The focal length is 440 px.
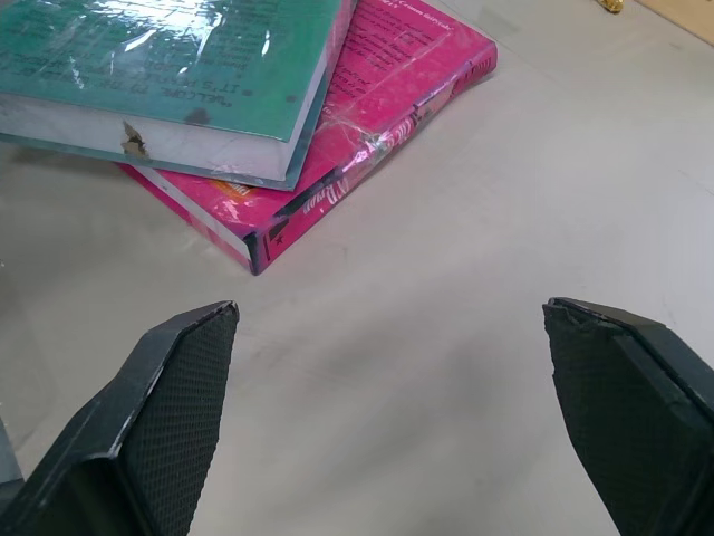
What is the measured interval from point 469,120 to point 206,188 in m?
0.16

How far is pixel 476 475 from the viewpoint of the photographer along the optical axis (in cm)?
14.3

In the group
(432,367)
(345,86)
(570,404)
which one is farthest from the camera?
(345,86)

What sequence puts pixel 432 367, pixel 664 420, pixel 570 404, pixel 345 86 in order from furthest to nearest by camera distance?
pixel 345 86, pixel 432 367, pixel 570 404, pixel 664 420

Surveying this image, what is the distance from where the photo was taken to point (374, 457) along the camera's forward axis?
15.3cm

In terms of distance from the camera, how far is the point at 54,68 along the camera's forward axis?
0.622 ft

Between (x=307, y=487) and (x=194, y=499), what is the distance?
0.08m

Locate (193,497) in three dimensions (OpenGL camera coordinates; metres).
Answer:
(-0.026, -0.039, -0.074)

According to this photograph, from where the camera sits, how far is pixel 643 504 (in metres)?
0.07

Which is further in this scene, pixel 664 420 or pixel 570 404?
pixel 570 404

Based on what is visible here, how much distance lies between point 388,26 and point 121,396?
0.27m

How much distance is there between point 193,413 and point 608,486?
0.241 ft

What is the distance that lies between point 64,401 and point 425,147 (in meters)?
0.20

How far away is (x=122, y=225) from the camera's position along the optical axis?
0.665ft

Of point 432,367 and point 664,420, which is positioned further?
point 432,367

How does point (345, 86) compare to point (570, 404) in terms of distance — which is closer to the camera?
point (570, 404)

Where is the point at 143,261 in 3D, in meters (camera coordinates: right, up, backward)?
(-0.091, 0.003, -0.194)

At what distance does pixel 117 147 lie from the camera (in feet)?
0.62

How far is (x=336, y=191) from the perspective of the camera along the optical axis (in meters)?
0.21

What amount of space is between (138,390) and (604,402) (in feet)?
0.25

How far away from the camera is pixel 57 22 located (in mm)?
207

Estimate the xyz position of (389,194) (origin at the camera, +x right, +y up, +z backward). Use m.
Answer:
(0.020, 0.037, -0.222)

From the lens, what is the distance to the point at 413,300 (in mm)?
191
